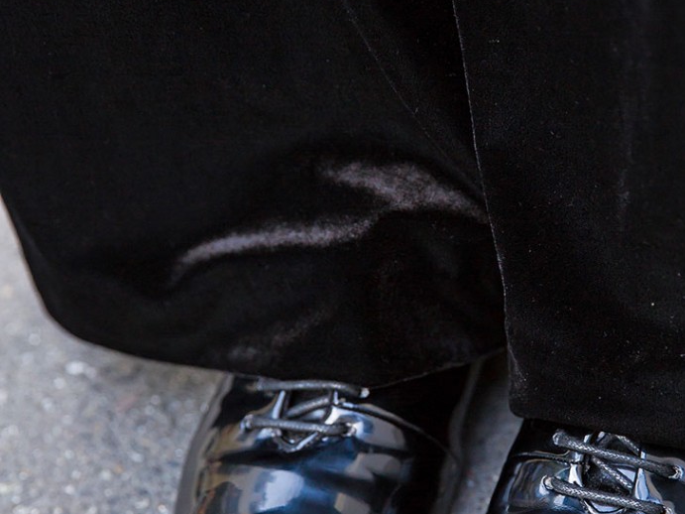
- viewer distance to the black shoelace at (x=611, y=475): 53.8 cm
